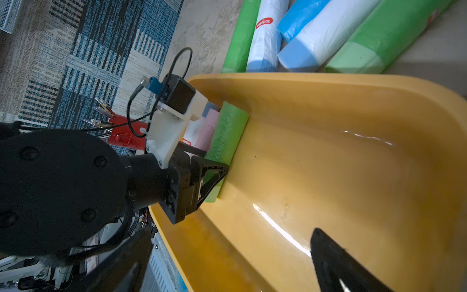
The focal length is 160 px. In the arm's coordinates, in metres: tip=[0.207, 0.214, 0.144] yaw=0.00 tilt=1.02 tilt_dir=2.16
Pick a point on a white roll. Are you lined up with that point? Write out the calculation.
White roll: at (323, 35)
Going straight down, the gripper lands at: (308, 222)
Offset right in the picture: about 0.056 m
Offset up in the picture: about 0.184 m
Picture right, in the arm's axes = (cos(yaw), sin(yaw)) = (cos(0.00), sin(0.00)) = (1.000, 0.000)
Picture up, in the arm's axes = (-sin(yaw), cos(yaw)) = (0.000, 1.000)
Move = offset right * picture right + offset up * picture up = 0.056 * (1.000, 0.000) + 0.184 * (0.000, 1.000) = (0.056, 0.184) m
Target = tip + move = (0.207, 0.214) + (0.056, 0.184) = (0.263, 0.398) m
Distance to move = sqrt(0.056^2 + 0.184^2) = 0.192 m
Lined up (within 0.02 m)? 0.192 >= 0.02, so no
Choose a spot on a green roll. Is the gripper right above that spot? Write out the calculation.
Green roll: at (399, 19)
Going straight down, the gripper lands at: (308, 222)
Offset right in the picture: about 0.111 m
Offset up in the picture: about 0.158 m
Picture right, in the arm's axes = (cos(yaw), sin(yaw)) = (cos(0.00), sin(0.00)) = (1.000, 0.000)
Picture up, in the arm's axes = (-sin(yaw), cos(yaw)) = (0.000, 1.000)
Move = offset right * picture right + offset up * picture up = 0.111 * (1.000, 0.000) + 0.158 * (0.000, 1.000) = (0.111, 0.158) m
Target = tip + move = (0.207, 0.214) + (0.111, 0.158) = (0.318, 0.372) m
Distance to move = sqrt(0.111^2 + 0.158^2) = 0.193 m
Lined up (within 0.02 m)? 0.193 >= 0.02, so no
